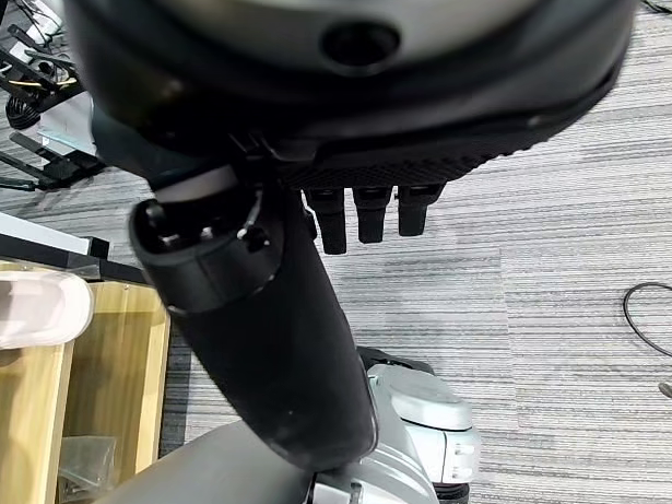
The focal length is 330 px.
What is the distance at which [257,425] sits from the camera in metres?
0.080

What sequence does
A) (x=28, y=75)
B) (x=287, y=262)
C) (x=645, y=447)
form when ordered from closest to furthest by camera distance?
(x=287, y=262) → (x=645, y=447) → (x=28, y=75)

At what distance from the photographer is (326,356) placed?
0.073m

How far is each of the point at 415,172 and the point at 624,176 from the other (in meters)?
0.689

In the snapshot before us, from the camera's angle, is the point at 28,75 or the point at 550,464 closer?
the point at 550,464

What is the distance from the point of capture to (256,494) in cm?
10.4

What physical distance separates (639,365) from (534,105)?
2.137ft

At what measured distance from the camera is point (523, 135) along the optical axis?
0.054 m

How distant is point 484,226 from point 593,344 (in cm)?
24.8

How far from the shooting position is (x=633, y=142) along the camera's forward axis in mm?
574

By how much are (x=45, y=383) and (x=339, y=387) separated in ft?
1.661

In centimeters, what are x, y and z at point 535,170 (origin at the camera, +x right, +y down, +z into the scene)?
(35.5, -14.6, 60.4)

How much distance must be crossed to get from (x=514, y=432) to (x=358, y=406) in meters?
0.566

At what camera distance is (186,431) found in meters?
0.617

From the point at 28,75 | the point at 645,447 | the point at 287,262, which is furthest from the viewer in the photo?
the point at 28,75

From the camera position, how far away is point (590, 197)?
1.873 ft

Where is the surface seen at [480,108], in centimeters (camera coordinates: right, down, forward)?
(2.0, -2.0, 4.8)

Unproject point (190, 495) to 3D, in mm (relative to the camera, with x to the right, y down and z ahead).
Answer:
(-47, 80, 105)

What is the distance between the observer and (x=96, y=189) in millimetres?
839

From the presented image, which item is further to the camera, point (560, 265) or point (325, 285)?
point (560, 265)

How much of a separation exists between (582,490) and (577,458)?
0.143 ft

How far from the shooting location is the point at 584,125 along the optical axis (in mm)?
602
